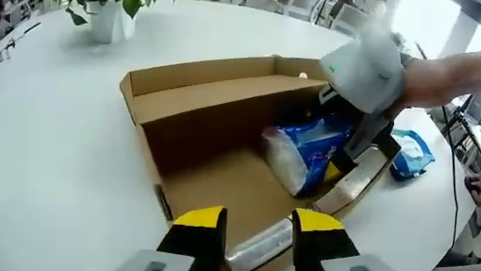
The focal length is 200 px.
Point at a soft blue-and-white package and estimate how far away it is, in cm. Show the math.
Pixel: (300, 150)
Edges: (304, 125), (314, 187)
Apparent size = sqrt((314 - 304)^2 + (187 - 125)^2) = 63 px
Real size ≈ 8.0 cm
Distance from the camera = focal length * real size / apparent size = 200 * 8.0 / 63 = 25.4 cm
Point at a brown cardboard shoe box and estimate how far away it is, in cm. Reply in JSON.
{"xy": [201, 114], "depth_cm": 19.1}
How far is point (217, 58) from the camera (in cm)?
44.6
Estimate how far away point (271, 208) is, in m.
0.219
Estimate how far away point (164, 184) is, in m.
0.203
